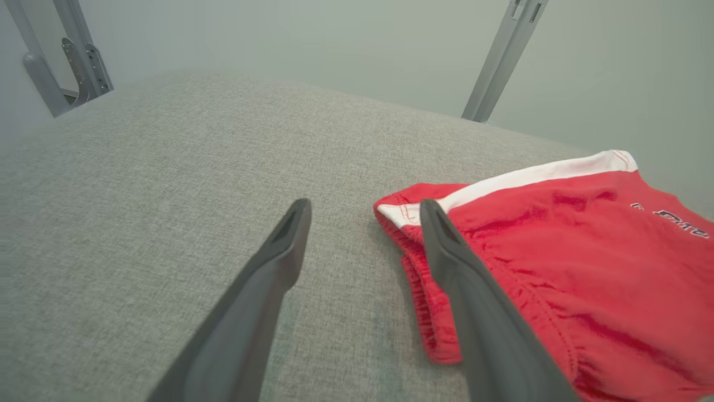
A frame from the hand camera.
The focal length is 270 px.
Distance of the point at (x=568, y=188) relative to the point at (x=110, y=20) in meters? Answer in JSON.
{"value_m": 0.973}

farther from camera: the point at (x=110, y=20) or the point at (x=247, y=325)? Answer in JSON.
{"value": "point at (x=110, y=20)"}

please estimate depth for the point at (x=351, y=102)
Answer in meters. Answer in JSON.
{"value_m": 0.333}

Which one's further back, the point at (x=448, y=201) or the point at (x=498, y=316)? Answer in JSON.
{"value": "point at (x=448, y=201)"}

